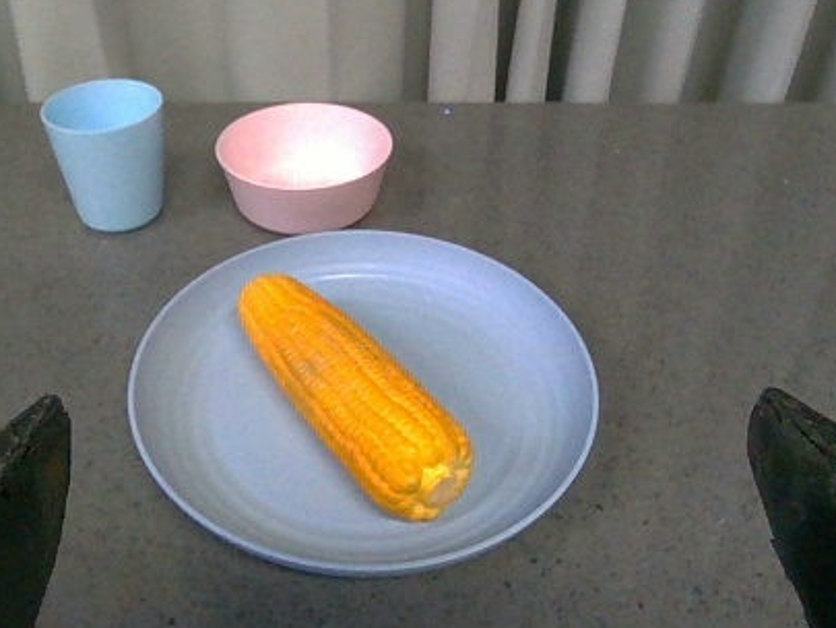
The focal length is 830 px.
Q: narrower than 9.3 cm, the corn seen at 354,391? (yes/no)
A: yes
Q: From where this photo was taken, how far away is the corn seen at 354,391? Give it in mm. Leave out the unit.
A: 365
